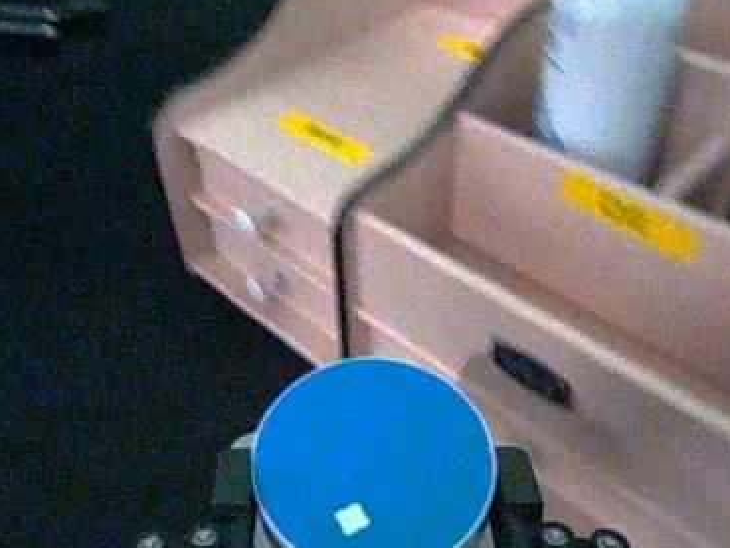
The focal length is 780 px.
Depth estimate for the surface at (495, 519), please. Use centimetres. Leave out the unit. 15.1
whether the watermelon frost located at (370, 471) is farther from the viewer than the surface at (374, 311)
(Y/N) N
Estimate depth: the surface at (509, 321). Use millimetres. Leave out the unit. 245
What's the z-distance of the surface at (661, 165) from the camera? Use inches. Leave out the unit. 12.3
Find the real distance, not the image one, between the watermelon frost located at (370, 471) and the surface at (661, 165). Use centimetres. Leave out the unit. 21.7
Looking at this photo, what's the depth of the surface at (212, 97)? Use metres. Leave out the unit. 0.343
